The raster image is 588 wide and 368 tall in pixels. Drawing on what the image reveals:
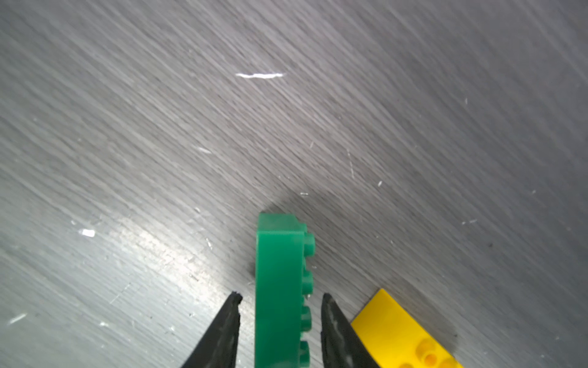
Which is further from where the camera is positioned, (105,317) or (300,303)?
(105,317)

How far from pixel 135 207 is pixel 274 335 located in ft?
0.287

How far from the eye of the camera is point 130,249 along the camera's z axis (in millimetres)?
106

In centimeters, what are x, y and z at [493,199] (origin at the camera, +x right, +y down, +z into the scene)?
(11.9, 0.8, 11.7)

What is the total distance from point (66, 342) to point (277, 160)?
142mm

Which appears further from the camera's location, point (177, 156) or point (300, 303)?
point (177, 156)

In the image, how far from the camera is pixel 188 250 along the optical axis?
0.355ft

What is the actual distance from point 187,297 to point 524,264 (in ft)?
0.638

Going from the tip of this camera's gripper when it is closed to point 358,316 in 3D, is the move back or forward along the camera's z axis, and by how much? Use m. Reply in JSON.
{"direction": "forward", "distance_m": 0.022}

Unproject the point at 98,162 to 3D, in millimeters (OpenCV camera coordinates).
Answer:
(-92, -10, 102)

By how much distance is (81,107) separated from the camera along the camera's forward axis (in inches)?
3.90

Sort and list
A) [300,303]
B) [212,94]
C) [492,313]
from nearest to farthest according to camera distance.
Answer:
[300,303] → [212,94] → [492,313]

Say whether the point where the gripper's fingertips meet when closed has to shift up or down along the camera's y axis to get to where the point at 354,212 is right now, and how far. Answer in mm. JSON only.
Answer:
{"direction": "up", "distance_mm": 37}

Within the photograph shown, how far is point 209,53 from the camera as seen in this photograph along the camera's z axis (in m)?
0.101

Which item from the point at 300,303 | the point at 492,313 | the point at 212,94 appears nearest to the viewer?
the point at 300,303

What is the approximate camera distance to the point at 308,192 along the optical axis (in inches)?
4.32

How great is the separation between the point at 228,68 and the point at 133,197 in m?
0.077

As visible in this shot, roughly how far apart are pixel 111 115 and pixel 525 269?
0.242 metres

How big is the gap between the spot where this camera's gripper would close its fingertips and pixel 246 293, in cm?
2.7

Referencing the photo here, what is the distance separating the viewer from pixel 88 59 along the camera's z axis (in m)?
0.098

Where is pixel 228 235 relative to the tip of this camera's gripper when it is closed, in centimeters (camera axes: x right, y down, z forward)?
(-3.0, -2.6, 1.4)

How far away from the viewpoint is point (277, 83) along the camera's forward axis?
10.4 centimetres

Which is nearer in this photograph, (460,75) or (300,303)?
(300,303)

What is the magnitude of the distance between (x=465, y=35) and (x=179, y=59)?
148 mm

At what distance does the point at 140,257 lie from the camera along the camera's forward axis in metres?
0.107

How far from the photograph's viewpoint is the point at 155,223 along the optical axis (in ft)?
0.347

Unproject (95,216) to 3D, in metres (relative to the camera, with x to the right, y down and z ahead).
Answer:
(-0.095, 0.015, 0.104)
